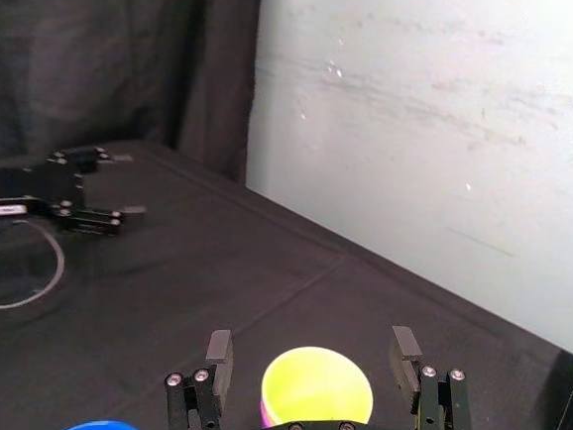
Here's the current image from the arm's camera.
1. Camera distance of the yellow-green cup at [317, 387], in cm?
26.1cm from the camera.
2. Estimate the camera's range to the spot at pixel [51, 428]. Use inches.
Approximately 11.1in.
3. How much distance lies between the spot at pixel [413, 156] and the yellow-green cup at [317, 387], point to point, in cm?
I'd say 56.8cm.
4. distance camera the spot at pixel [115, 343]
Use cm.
The spot at pixel [115, 343] sits about 35.6cm away.
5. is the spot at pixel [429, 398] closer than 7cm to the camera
no
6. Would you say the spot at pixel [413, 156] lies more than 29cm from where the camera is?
yes
